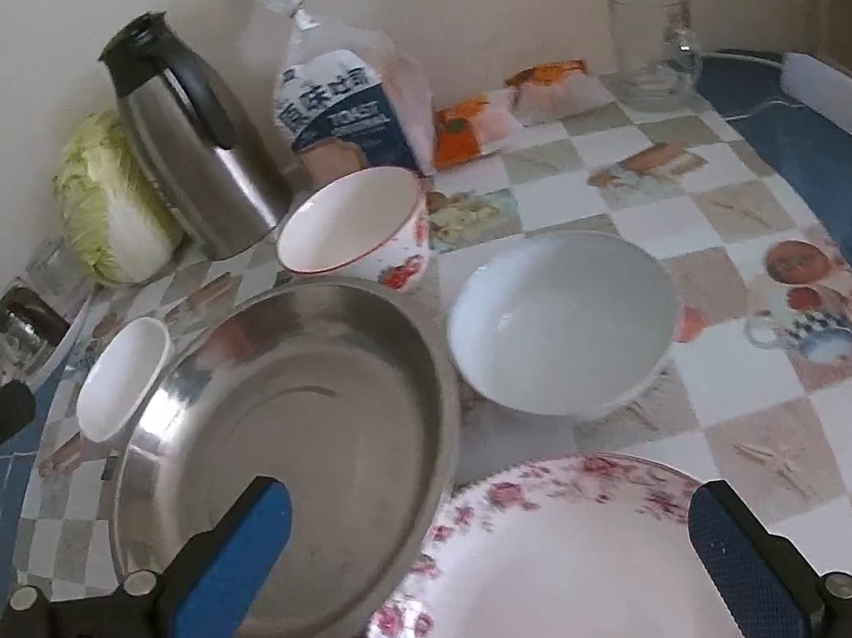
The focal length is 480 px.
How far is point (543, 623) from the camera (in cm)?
19.0
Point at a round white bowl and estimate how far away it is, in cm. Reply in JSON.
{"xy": [561, 321], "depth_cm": 26.4}
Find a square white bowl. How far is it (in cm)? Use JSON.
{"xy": [121, 376], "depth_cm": 33.1}
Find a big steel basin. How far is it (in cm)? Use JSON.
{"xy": [298, 454], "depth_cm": 25.3}
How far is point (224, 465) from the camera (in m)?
0.261
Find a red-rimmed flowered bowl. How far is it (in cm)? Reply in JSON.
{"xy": [356, 238], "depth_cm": 37.7}
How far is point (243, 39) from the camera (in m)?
0.422
